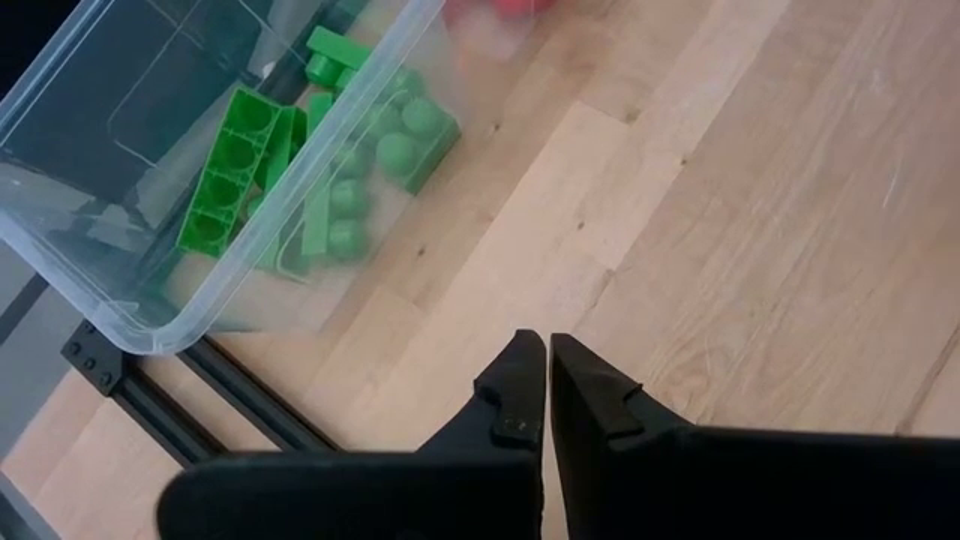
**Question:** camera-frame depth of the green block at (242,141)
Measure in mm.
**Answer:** 358 mm

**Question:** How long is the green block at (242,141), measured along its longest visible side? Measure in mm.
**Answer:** 129 mm

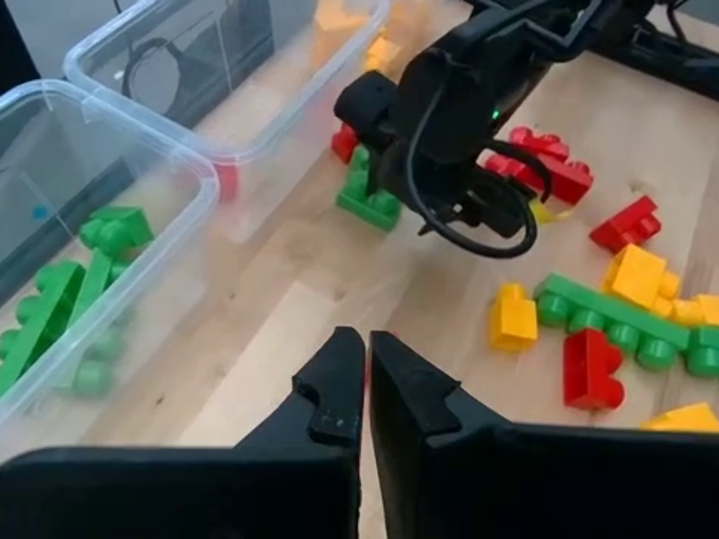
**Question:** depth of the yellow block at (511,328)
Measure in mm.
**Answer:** 412 mm

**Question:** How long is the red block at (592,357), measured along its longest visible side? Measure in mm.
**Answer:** 67 mm

